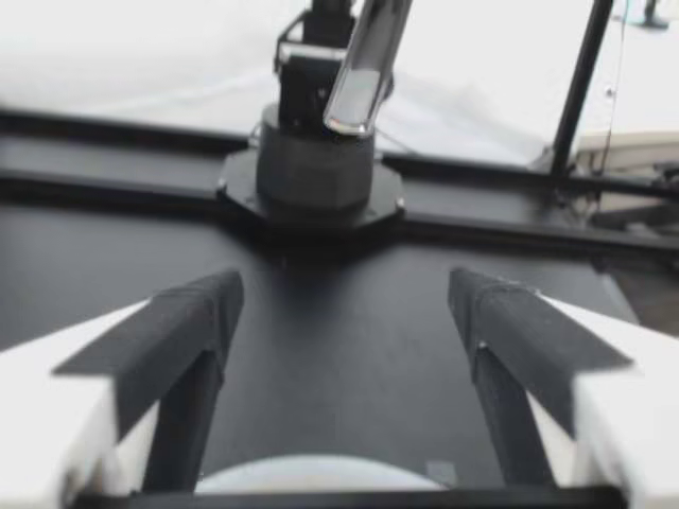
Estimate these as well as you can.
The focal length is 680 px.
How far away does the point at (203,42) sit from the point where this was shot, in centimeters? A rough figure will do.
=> I'd estimate 98 cm.
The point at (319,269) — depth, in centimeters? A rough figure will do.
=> Looks like 62 cm.
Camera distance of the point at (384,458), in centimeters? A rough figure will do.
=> Estimated at 44 cm.
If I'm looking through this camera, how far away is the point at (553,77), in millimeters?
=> The camera is 1004 mm from the point at (553,77).
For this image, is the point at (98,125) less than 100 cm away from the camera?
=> yes
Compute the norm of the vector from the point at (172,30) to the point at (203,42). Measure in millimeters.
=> About 46 mm.
